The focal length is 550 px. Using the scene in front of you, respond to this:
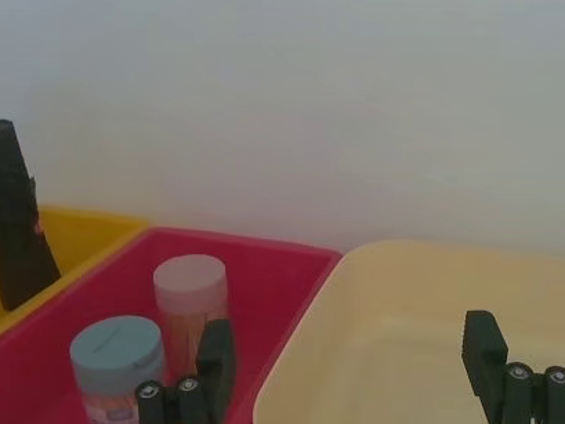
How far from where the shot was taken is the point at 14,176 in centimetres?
44.7

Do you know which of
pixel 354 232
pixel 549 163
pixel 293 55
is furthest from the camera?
pixel 354 232

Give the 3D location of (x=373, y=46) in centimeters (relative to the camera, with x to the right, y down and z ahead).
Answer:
(7.0, -12.7, 41.7)

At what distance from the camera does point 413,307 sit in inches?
17.56

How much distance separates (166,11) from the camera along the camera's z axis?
464mm

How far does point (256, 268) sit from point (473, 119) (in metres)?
0.210

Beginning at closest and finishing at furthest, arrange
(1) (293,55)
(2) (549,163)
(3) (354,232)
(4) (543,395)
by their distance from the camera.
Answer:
(4) (543,395) → (2) (549,163) → (1) (293,55) → (3) (354,232)

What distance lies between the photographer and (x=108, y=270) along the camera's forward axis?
1.400 feet

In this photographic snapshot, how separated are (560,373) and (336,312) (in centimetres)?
25.2

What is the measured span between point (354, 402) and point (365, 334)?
7.2 cm

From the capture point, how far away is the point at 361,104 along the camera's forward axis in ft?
1.438

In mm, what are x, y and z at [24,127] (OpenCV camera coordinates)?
(-256, -83, 564)

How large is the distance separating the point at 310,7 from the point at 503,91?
0.527 ft

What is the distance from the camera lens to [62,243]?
52.7cm

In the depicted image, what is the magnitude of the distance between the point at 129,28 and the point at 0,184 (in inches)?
6.57

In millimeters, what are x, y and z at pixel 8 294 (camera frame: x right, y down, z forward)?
(-236, 72, 486)

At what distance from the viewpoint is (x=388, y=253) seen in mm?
434

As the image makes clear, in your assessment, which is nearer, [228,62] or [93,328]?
[93,328]

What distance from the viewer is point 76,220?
515 millimetres

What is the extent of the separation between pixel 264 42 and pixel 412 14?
12.0cm

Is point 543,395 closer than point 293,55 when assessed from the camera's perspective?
Yes

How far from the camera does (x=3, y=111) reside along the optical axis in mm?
564

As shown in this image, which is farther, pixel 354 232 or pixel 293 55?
pixel 354 232
